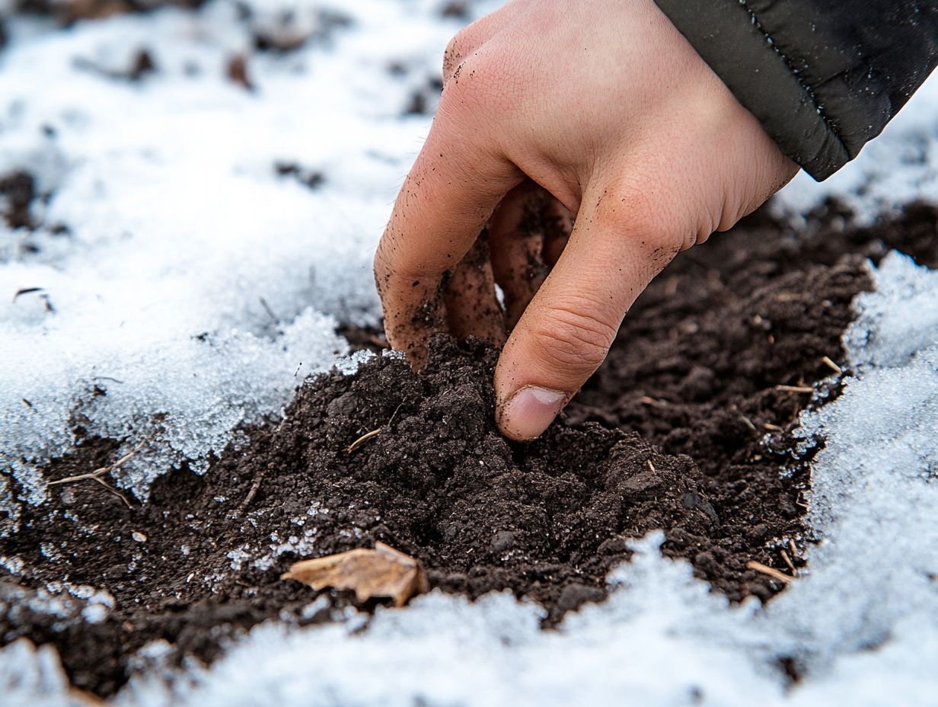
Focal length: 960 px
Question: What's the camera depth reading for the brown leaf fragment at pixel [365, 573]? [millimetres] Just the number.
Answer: 235

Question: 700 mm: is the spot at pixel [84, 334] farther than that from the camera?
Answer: Nope

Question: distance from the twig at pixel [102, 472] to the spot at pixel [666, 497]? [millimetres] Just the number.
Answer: 161

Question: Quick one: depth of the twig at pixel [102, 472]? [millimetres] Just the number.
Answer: 281

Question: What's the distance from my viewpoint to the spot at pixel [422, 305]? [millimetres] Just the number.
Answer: 313

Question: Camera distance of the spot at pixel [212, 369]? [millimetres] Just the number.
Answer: 306

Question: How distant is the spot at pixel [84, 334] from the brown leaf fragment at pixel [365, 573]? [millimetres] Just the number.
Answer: 136

